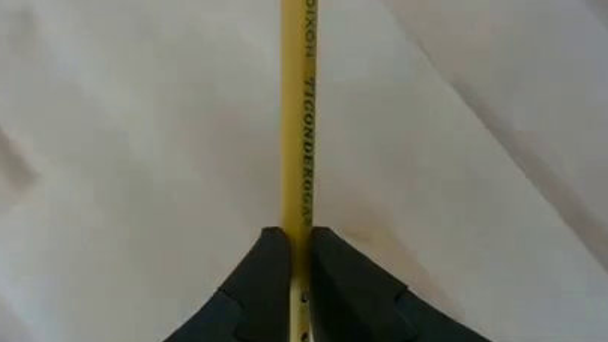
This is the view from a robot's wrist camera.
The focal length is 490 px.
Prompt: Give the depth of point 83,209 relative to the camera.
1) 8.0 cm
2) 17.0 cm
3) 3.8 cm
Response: 2) 17.0 cm

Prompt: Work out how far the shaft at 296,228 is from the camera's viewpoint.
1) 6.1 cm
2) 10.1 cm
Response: 2) 10.1 cm

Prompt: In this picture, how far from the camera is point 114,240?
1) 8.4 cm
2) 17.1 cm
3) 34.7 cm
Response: 2) 17.1 cm

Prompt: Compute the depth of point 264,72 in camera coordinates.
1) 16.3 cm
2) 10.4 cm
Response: 1) 16.3 cm

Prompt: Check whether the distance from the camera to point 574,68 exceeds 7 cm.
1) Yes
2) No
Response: 1) Yes

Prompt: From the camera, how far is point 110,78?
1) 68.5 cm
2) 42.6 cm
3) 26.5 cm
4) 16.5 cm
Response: 4) 16.5 cm

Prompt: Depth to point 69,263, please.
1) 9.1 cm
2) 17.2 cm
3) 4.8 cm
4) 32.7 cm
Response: 2) 17.2 cm

